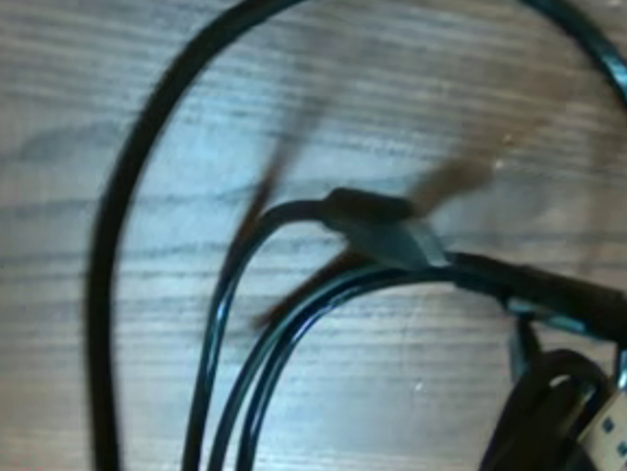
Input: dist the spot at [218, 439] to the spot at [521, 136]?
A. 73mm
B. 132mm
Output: B. 132mm
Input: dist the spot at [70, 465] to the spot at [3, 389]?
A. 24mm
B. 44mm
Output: B. 44mm
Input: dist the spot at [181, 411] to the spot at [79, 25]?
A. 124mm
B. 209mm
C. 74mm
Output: A. 124mm
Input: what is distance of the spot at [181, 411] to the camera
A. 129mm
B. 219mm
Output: B. 219mm
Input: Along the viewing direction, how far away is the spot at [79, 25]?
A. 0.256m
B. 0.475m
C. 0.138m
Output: C. 0.138m
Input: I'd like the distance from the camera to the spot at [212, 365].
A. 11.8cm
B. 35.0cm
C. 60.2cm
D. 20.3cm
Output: D. 20.3cm
